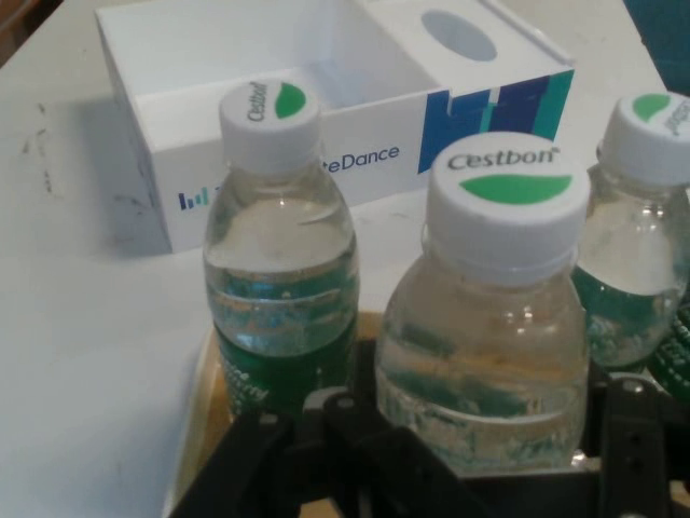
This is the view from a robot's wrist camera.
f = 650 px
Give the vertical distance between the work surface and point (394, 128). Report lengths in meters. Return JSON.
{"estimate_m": 0.059}
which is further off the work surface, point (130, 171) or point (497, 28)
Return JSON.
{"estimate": "point (497, 28)"}
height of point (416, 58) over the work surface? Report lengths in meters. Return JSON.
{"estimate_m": 0.077}
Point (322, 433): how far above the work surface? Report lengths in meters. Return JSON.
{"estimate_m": 0.177}
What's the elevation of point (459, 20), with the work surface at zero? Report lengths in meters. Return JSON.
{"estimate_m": 0.072}
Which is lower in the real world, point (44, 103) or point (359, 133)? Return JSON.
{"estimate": "point (44, 103)"}
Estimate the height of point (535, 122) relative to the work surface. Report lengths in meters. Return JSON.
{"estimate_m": 0.036}
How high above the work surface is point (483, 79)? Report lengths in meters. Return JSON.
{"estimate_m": 0.075}
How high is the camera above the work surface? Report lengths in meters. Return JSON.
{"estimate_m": 0.299}
